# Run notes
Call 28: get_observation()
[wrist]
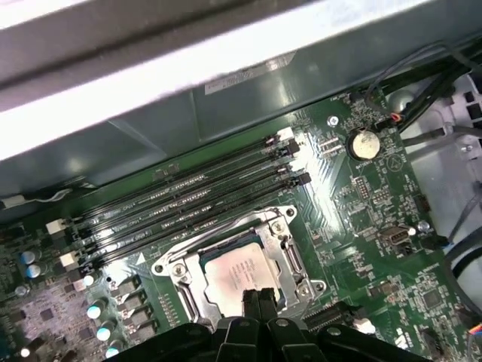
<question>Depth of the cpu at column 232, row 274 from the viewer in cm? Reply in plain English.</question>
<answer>Roughly 19.2 centimetres from the viewpoint.</answer>
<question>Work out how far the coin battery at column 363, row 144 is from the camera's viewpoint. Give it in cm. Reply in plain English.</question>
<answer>Around 20.4 centimetres.</answer>
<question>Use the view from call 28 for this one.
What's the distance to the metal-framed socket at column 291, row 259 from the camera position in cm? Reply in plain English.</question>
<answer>I'd say 19.7 centimetres.</answer>
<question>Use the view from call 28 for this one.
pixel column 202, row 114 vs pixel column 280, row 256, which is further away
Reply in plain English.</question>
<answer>Looks like pixel column 280, row 256.</answer>
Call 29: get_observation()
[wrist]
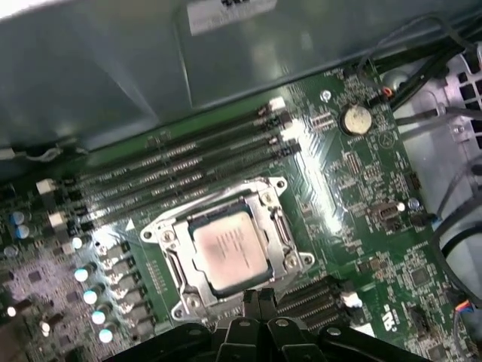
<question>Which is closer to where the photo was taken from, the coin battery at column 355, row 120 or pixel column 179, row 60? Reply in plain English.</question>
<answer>Pixel column 179, row 60 sits closer.</answer>
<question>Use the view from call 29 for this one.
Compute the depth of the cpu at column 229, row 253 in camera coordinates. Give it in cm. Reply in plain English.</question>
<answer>Maybe 19.3 centimetres.</answer>
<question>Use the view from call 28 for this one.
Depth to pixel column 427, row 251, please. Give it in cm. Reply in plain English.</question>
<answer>21.5 centimetres or so.</answer>
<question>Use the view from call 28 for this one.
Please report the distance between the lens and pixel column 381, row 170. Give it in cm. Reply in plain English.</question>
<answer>The depth is 21.2 centimetres.</answer>
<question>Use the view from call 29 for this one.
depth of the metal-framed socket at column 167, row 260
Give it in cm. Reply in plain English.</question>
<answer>That's 19.2 centimetres.</answer>
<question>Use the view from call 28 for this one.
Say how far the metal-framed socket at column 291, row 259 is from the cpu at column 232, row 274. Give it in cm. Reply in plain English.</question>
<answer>4.0 centimetres or so.</answer>
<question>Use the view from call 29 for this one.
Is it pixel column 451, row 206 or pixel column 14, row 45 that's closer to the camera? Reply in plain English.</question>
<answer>Closer: pixel column 14, row 45</answer>
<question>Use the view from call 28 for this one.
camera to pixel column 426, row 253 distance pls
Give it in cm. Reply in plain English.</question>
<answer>It's 21.5 centimetres away.</answer>
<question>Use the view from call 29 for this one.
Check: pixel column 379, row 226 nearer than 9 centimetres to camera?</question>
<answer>No</answer>
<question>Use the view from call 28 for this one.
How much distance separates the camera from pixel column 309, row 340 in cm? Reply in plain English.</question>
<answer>Maybe 9.7 centimetres.</answer>
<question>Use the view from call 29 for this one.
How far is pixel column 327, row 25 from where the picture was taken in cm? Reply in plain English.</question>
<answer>It's about 13.5 centimetres away.</answer>
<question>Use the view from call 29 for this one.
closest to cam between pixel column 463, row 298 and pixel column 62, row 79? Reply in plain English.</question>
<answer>Pixel column 62, row 79, I think.</answer>
